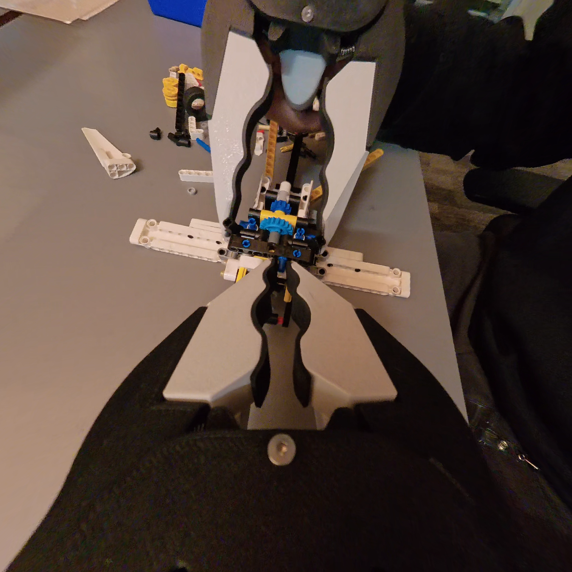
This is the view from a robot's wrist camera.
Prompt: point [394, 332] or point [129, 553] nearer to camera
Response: point [129, 553]

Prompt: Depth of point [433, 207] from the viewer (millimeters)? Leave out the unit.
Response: 1293

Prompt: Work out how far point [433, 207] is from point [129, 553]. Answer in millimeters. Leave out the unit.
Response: 1571

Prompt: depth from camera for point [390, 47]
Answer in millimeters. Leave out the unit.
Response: 123

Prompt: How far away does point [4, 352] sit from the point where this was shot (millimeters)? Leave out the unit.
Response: 155

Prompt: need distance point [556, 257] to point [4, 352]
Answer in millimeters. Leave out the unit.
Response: 439

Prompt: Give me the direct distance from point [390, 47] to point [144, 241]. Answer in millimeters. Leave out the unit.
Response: 207

